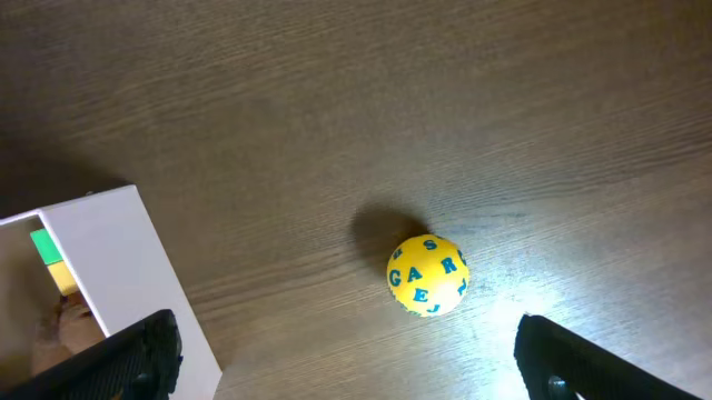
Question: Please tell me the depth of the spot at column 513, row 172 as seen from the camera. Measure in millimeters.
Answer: Close to 325 mm.

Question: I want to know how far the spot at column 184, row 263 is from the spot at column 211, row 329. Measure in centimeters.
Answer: Roughly 6.4 cm.

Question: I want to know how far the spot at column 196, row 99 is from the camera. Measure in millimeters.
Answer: It's 287 mm away.

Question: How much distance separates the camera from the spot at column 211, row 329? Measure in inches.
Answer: Somewhere near 12.5 in.

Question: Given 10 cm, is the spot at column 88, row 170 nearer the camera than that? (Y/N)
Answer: N

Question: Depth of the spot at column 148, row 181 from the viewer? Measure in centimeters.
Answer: It's about 29.3 cm away.

